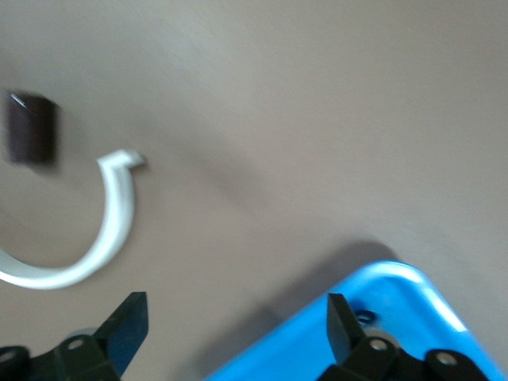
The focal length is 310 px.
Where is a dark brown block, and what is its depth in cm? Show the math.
Pixel: (32, 127)
Edge pixels: (30, 93), (30, 164)
Apparent size = 164 - 93 = 71 px
Real size ≈ 6.1 cm
Depth = focal length · real size / apparent size = 310 · 6.1 / 71 = 26.6 cm
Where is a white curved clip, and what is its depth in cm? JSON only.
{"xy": [116, 225], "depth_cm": 26.6}
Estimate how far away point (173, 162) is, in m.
0.277
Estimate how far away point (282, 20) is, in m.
0.257
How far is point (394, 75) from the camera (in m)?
0.257
